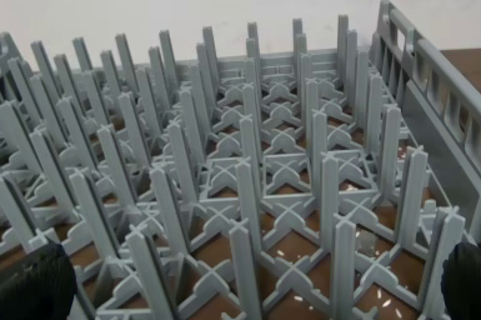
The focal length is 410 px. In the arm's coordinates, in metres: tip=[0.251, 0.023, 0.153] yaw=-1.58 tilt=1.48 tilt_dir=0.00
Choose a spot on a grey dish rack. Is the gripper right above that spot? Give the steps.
Grey dish rack: at (240, 184)
Spot straight below the gripper: below the image
Gap right in the image ≈ -0.016 m
Gap up in the image ≈ 0.141 m
Image right, in the arm's axes = (cos(yaw), sin(yaw)) = (cos(-1.58), sin(-1.58)) = (-0.009, -1.000)
Image up, in the arm's axes = (-sin(yaw), cos(yaw)) = (1.000, -0.009)
Move = gap right × image right + gap up × image up = -0.016 × (-0.009, -1.000) + 0.141 × (1.000, -0.009) = (0.141, 0.015) m
Goal = tip + move = (0.251, 0.023) + (0.141, 0.015) = (0.392, 0.038) m
Length of the move = √(0.141² + 0.015²) = 0.142 m
Lined up (within 0.02 m)? 0.142 ≥ 0.02, so no
